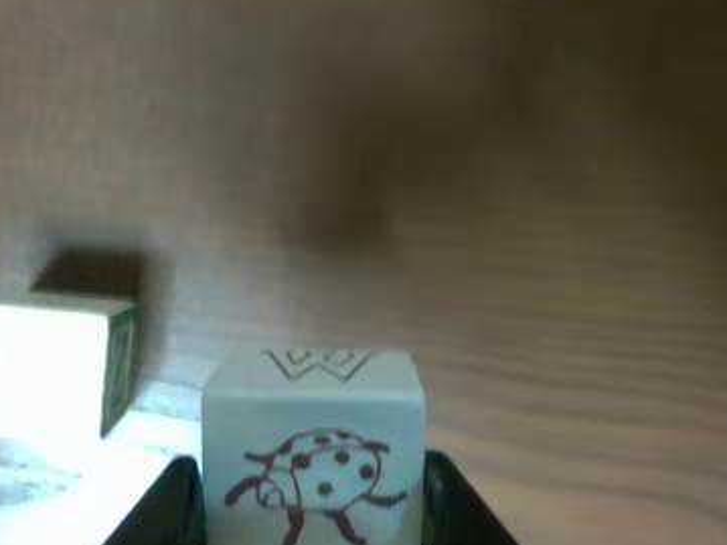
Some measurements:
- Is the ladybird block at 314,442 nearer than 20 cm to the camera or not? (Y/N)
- Y
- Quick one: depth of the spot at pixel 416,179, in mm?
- 177 mm
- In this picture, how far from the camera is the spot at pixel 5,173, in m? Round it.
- 0.16 m
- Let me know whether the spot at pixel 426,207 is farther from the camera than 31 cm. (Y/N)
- N
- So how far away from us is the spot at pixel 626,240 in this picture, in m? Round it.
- 0.19 m
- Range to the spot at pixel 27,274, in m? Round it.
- 0.17 m
